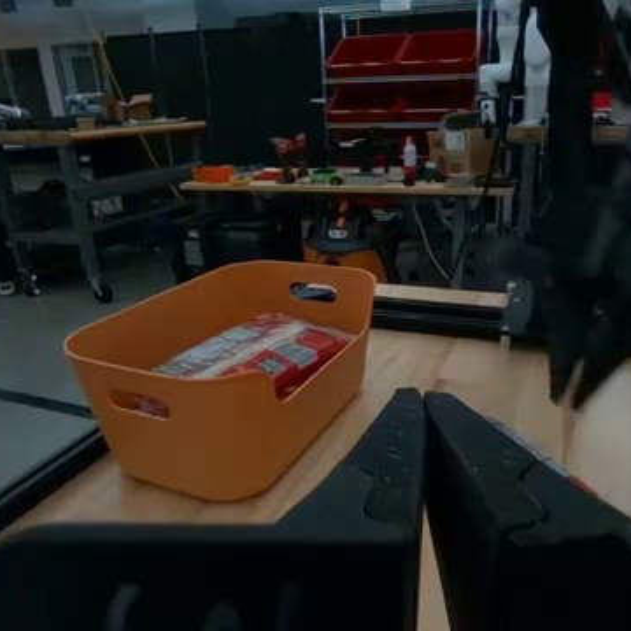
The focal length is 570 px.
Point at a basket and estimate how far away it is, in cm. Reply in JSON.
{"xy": [216, 453], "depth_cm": 42.7}
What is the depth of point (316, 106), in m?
4.880
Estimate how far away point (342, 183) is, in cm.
341.8
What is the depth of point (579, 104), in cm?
58.1
